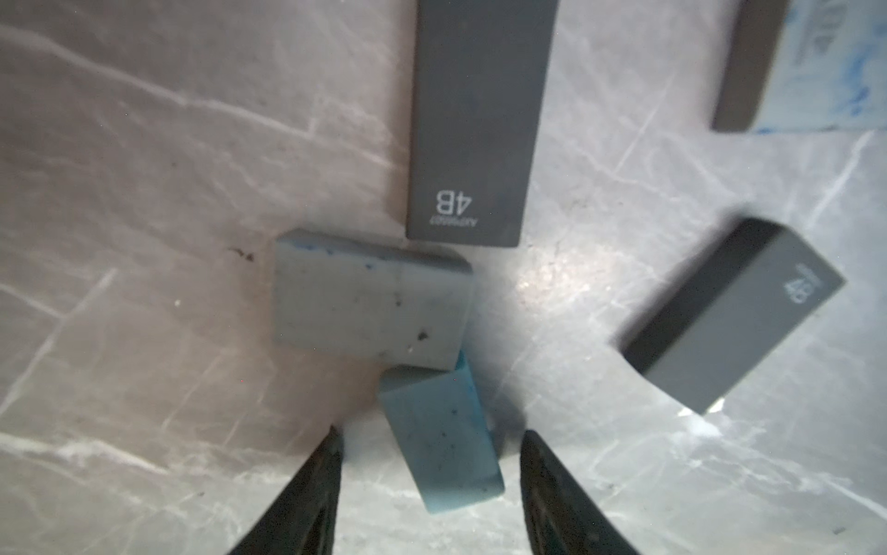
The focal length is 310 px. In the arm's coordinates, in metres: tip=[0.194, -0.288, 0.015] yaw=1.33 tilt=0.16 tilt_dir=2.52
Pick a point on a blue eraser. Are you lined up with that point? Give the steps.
Blue eraser: at (442, 446)
Spot straight below the gripper: (434, 448)
Error right in the picture ≈ 0.002 m
Error up in the picture ≈ 0.009 m
Picture right, in the arm's axes = (cos(yaw), sin(yaw)) = (cos(1.33), sin(1.33)) = (0.238, 0.971)
Picture up, in the arm's axes = (-sin(yaw), cos(yaw)) = (-0.971, 0.238)
Move = error right * picture right + error up * picture up = 0.002 * (0.238, 0.971) + 0.009 * (-0.971, 0.238) = (-0.008, 0.004) m
Goal = tip + move = (0.194, -0.288) + (-0.008, 0.004) = (0.186, -0.284) m
Length of the move = sqrt((-0.008)^2 + 0.004^2) = 0.009 m
Lined up (within 0.02 m)? 0.009 < 0.02, so yes
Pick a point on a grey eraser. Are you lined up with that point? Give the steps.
Grey eraser: at (369, 302)
Spot straight below the gripper: (434, 448)
Error right in the picture ≈ -0.015 m
Error up in the picture ≈ 0.050 m
Picture right, in the arm's axes = (cos(yaw), sin(yaw)) = (cos(1.33), sin(1.33)) = (0.238, 0.971)
Picture up, in the arm's axes = (-sin(yaw), cos(yaw)) = (-0.971, 0.238)
Move = error right * picture right + error up * picture up = -0.015 * (0.238, 0.971) + 0.050 * (-0.971, 0.238) = (-0.052, -0.003) m
Goal = tip + move = (0.194, -0.288) + (-0.052, -0.003) = (0.142, -0.291) m
Length of the move = sqrt((-0.052)^2 + (-0.003)^2) = 0.052 m
Lined up (within 0.02 m)? 0.052 >= 0.02, so no
